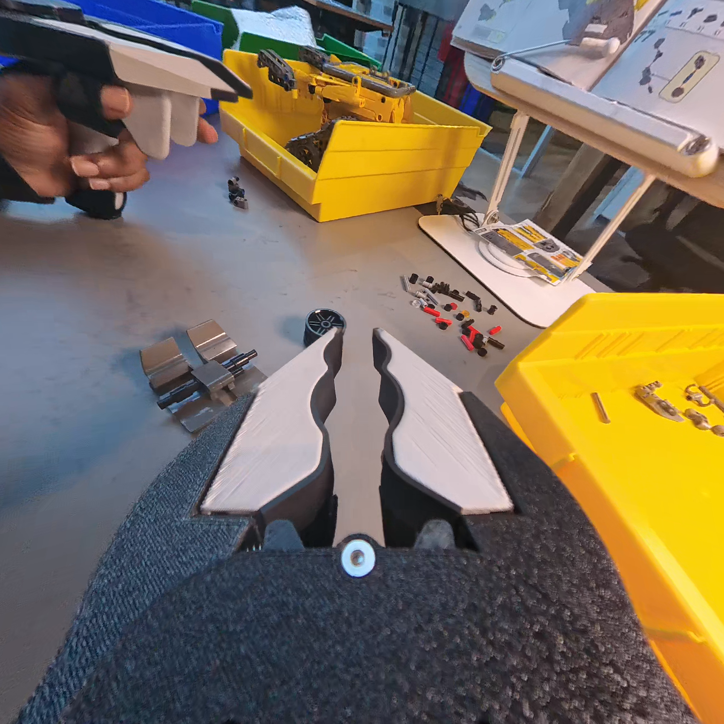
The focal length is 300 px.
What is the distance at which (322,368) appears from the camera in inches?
4.11

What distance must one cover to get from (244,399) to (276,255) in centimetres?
23.9

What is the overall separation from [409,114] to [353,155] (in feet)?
0.480

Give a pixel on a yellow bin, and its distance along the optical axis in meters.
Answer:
[391, 157], 0.344 meters

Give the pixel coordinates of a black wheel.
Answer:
[324, 327]

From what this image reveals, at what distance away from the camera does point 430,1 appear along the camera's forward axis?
3.775m

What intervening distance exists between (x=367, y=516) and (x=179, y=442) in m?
0.111

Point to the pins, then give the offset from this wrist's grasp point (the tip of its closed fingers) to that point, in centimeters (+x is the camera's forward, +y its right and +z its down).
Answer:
(458, 316), offset (14.4, 9.4, -3.0)

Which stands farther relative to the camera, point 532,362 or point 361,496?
point 532,362

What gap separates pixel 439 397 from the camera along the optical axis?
9.3cm

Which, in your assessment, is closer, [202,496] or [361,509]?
[202,496]

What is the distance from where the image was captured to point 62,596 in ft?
0.395

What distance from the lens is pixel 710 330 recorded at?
0.242 metres

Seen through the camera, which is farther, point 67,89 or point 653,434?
point 653,434

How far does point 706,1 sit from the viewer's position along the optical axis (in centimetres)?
21.1

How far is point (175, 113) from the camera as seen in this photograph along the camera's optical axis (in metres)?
0.230

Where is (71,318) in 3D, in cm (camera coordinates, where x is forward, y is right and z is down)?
(19.9, -19.1, -2.9)

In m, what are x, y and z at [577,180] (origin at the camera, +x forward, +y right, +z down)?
(2.013, 1.425, -1.206)

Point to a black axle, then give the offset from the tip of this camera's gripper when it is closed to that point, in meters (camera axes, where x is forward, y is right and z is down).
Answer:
(178,394), offset (0.020, -0.104, 0.033)

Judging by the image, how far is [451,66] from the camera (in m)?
3.979

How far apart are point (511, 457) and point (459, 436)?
0.043 feet
